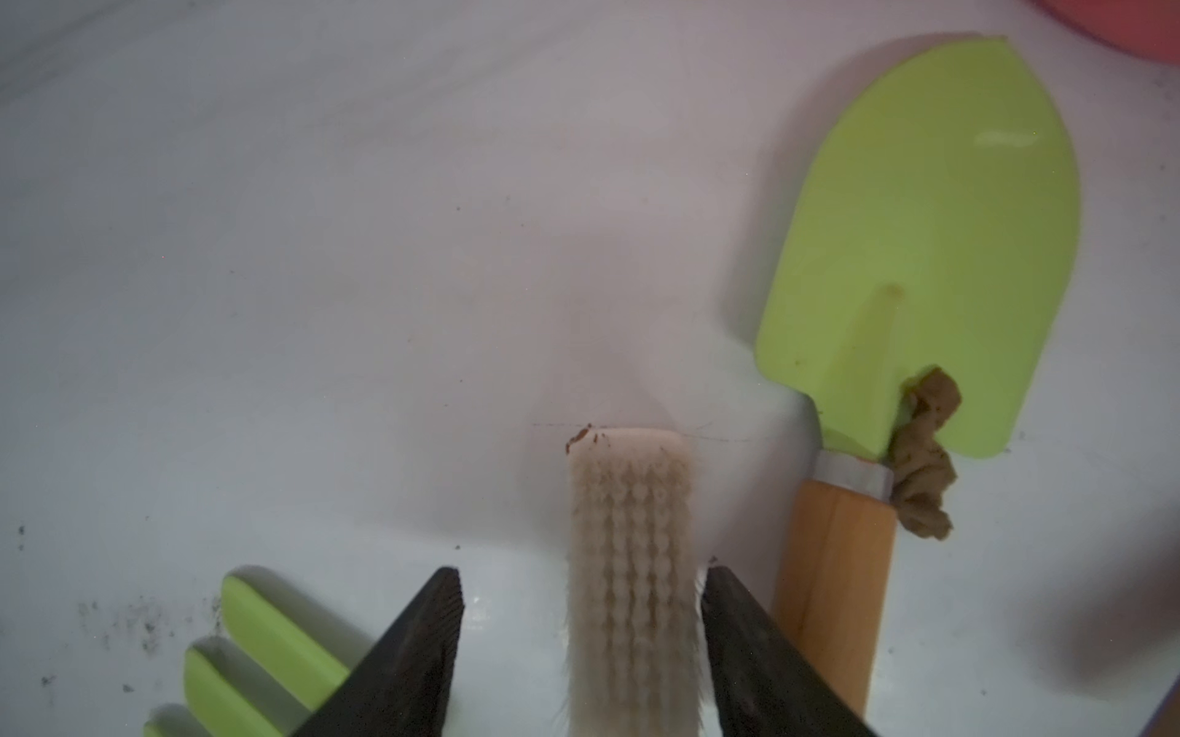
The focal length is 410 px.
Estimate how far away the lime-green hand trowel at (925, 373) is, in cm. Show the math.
Real span ≈ 6.9 cm
Endpoints: (764, 313), (1019, 408)
Span in pixels = √((1019 - 764)² + (408 - 313)²) = 272 px
Depth = focal length · real span / span in pixels = 410 · 6.9 / 272 = 10.4 cm
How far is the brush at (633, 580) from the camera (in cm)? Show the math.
Real span ≈ 3.1 cm
Endpoints: (569, 582), (695, 580)
Span in pixels = √((695 - 569)² + (582 - 580)²) = 126 px
Depth = focal length · real span / span in pixels = 410 · 3.1 / 126 = 10.1 cm
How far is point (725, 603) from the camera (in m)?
0.08
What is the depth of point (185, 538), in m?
0.13
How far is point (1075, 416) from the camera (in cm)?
10.9
